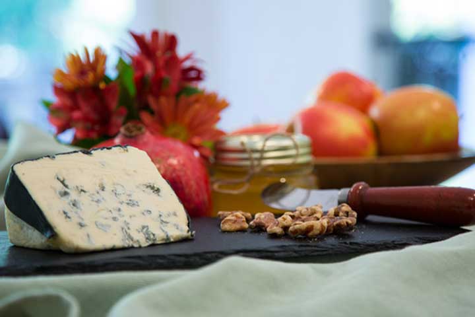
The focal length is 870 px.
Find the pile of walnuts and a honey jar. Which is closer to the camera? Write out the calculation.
Pile of walnuts: at (293, 222), depth ≈ 51.1 cm
Honey jar: at (258, 169), depth ≈ 62.6 cm
Depths: 51.1 < 62.6
Closer to the camera: pile of walnuts
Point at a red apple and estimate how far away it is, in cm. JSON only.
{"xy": [416, 121], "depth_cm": 73.6}
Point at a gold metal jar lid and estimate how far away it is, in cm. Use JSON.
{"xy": [263, 150], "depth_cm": 63.1}
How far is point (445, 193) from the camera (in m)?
0.53
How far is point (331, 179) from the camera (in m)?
0.69
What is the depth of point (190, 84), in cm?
68.8
